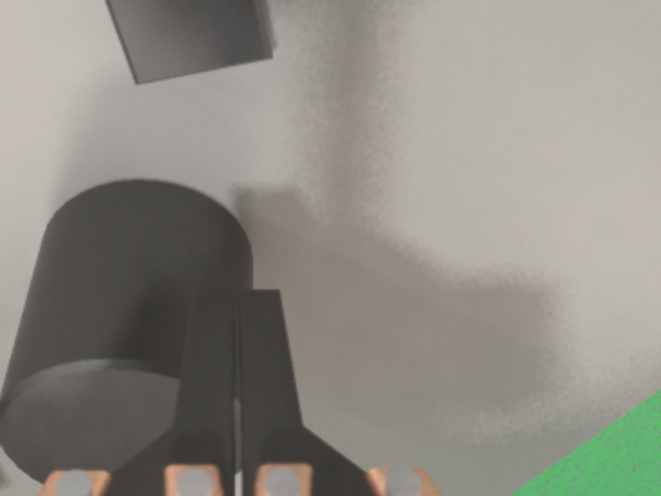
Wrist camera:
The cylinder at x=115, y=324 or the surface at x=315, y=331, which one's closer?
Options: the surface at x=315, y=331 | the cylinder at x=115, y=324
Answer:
the cylinder at x=115, y=324
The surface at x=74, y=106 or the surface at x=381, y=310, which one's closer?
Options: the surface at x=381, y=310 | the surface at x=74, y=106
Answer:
the surface at x=74, y=106
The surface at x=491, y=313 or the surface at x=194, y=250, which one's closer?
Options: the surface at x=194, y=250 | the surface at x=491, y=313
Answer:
the surface at x=194, y=250
